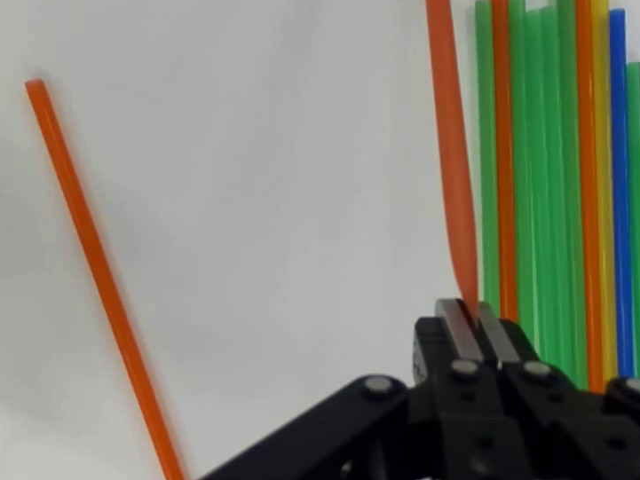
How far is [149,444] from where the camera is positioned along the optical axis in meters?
0.288

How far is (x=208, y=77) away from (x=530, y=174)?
157mm

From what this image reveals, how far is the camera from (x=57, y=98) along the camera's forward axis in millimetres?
278

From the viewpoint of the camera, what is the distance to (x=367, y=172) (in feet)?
0.937

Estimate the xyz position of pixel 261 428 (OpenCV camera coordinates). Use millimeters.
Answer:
(-28, 91, 290)

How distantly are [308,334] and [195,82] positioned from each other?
0.126 m

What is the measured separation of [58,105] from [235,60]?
0.265 ft

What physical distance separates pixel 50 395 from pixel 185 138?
134mm

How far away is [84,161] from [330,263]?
120 millimetres

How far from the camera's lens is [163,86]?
0.917 feet

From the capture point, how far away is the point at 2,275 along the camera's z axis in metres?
0.280

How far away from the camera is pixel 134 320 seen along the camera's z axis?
28.4cm

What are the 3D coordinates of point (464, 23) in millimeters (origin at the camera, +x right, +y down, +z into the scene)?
(68, -101, 285)

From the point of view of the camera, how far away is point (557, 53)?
0.286 meters

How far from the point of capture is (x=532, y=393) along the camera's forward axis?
11.6cm

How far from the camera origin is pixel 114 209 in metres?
0.281

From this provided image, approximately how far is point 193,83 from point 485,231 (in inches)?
5.95

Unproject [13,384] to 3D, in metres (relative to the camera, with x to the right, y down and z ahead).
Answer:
(-0.141, 0.067, 0.283)
